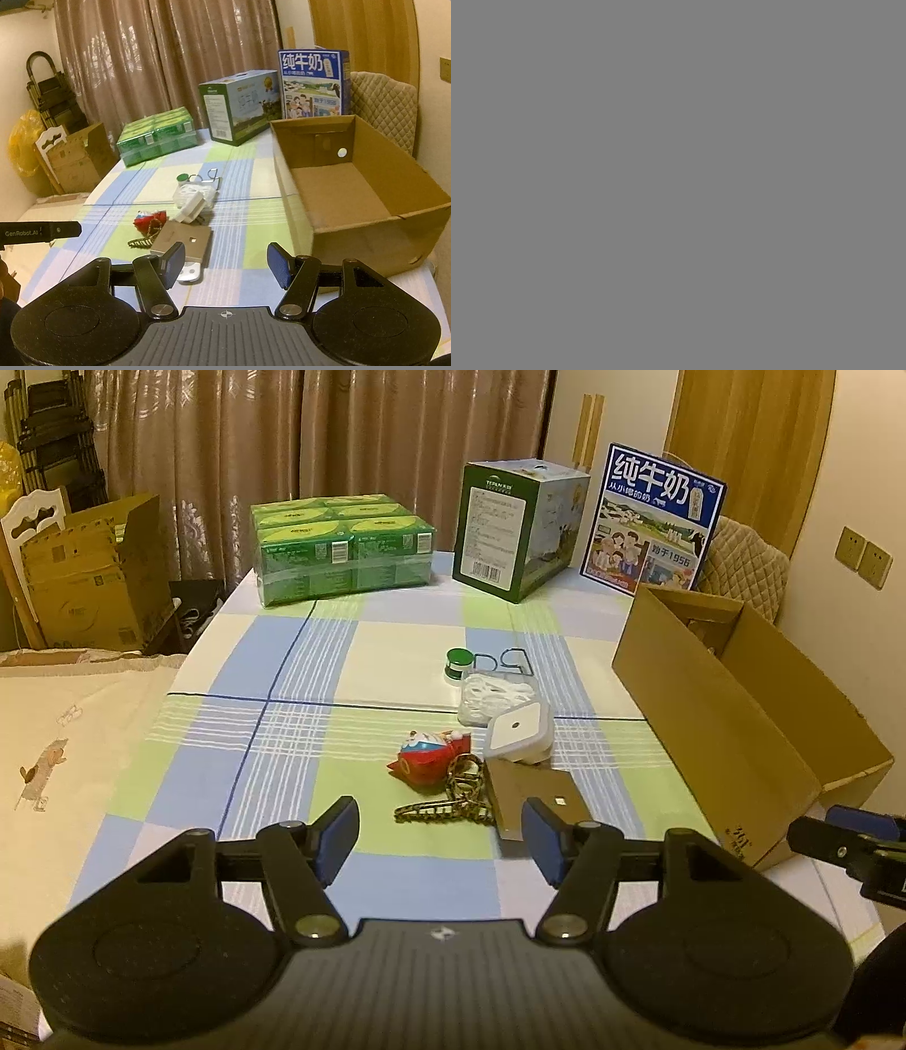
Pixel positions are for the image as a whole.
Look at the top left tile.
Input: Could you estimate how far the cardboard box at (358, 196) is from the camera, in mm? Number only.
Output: 391
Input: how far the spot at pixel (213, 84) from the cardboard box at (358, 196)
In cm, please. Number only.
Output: 49.2
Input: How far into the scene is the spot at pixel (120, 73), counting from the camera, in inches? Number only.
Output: 58.8
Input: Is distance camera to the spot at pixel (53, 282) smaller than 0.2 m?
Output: No
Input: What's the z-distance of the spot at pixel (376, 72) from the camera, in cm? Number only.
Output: 61.4
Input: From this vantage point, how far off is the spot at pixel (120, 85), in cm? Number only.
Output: 154.8
